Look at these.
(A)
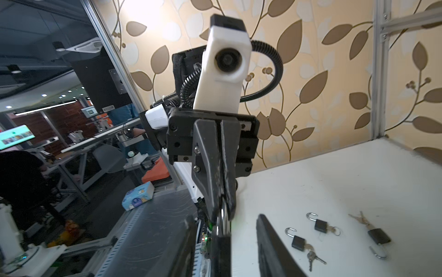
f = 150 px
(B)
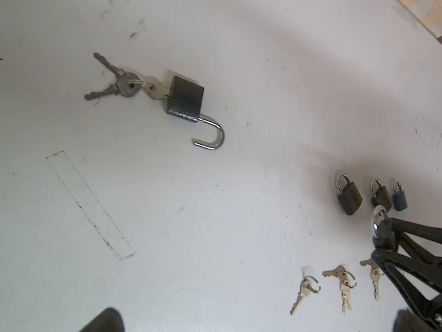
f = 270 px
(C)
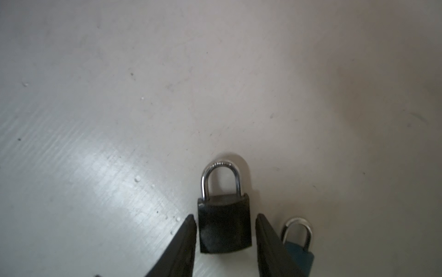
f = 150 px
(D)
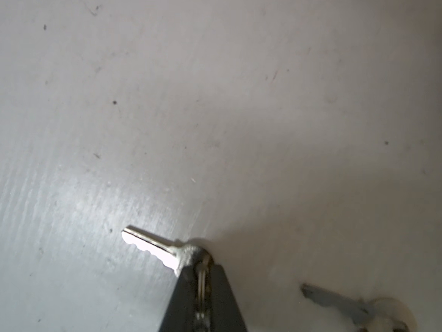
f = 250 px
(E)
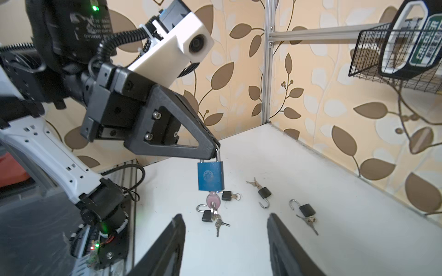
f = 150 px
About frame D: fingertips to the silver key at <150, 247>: 24 mm.
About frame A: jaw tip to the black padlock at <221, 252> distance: 16 mm.
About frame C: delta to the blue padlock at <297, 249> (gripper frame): 45 mm to the right / 16 mm down / 6 mm back.
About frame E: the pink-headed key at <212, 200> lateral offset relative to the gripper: 12 mm to the left.
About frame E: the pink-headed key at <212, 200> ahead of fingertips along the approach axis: 40 mm.
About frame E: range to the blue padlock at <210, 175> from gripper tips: 51 mm.
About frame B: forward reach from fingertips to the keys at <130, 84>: 172 mm.
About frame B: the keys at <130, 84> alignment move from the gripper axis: 106 mm to the left / 48 mm up.
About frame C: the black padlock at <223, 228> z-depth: 92 mm.
